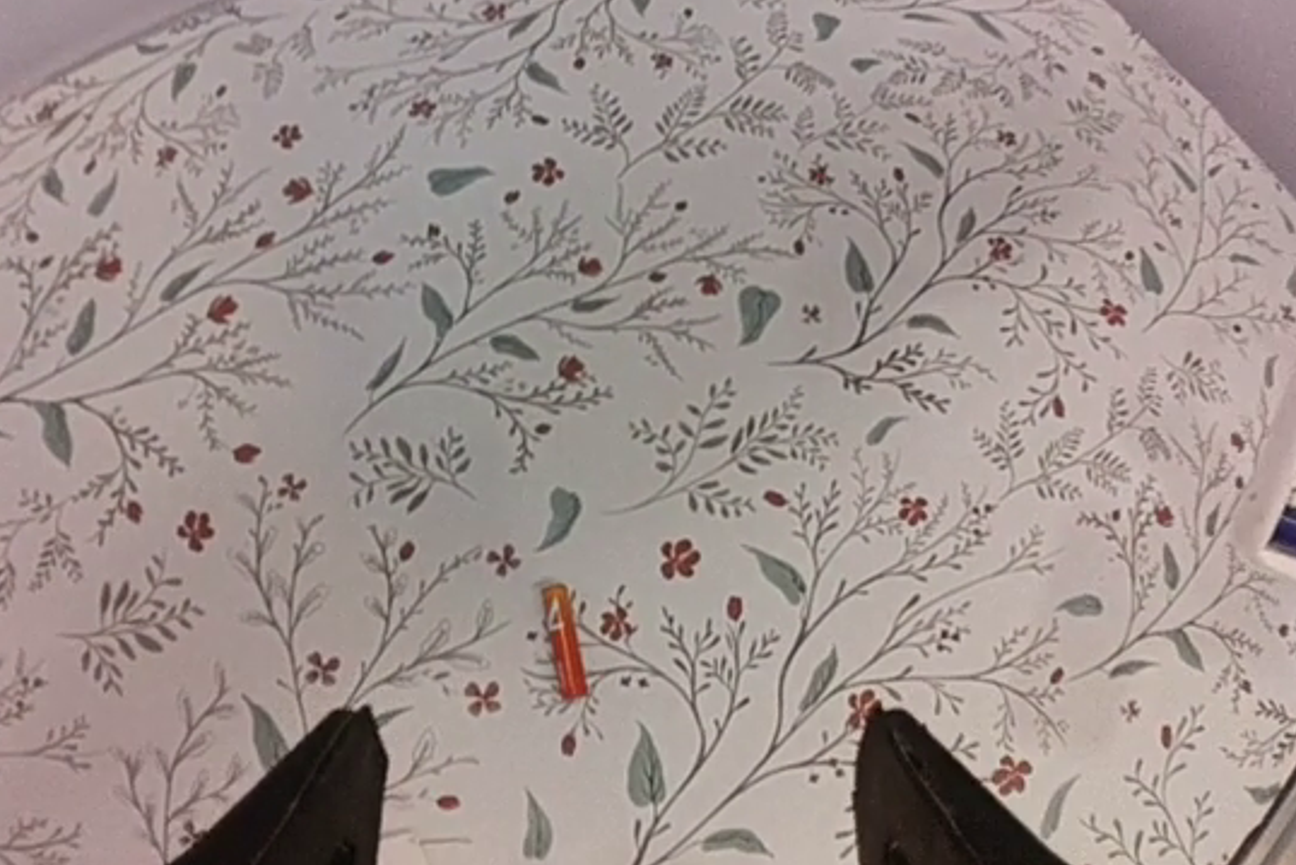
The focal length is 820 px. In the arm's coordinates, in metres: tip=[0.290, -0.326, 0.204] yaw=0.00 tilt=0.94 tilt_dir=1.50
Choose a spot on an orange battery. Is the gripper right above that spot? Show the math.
Orange battery: at (557, 598)
Spot straight below the gripper: (563, 750)
Gap right in the picture ~ -0.004 m
Gap up in the picture ~ 0.057 m
Picture right, in the arm's axes = (cos(yaw), sin(yaw)) = (cos(0.00), sin(0.00)) = (1.000, 0.000)
Picture up, in the arm's axes = (-sin(yaw), cos(yaw)) = (0.000, 1.000)
Move = gap right * picture right + gap up * picture up = -0.004 * (1.000, 0.000) + 0.057 * (0.000, 1.000) = (-0.004, 0.057) m
Goal = tip + move = (0.290, -0.326) + (-0.004, 0.057) = (0.286, -0.269) m
Length of the move = sqrt((-0.004)**2 + 0.057**2) = 0.057 m
Lined up (within 0.02 m)? 0.057 >= 0.02, so no
